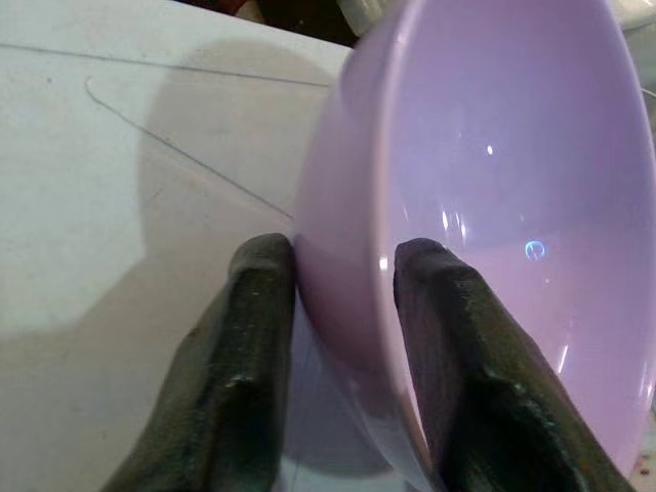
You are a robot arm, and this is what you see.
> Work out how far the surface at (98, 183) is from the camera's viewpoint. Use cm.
Roughly 10.4 cm.
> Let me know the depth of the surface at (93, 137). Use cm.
Roughly 10.7 cm.
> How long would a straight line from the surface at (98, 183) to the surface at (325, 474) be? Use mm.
Roughly 94 mm.
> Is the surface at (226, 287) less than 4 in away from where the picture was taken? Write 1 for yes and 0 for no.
1
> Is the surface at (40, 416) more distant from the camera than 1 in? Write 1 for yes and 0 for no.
1
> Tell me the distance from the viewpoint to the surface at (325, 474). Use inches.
Roughly 4.3 in.
